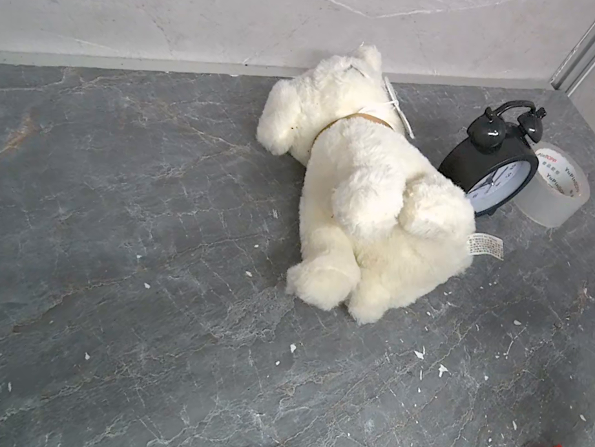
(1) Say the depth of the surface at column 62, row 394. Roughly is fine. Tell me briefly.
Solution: Close to 31 cm.
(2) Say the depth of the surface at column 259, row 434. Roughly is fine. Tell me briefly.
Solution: Close to 31 cm.
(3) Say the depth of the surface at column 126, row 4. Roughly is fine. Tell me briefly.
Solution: Close to 47 cm.
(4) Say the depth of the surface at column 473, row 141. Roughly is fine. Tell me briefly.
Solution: Close to 40 cm.
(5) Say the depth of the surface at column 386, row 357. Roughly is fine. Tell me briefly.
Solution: Close to 36 cm.
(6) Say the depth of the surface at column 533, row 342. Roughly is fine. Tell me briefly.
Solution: Close to 40 cm.
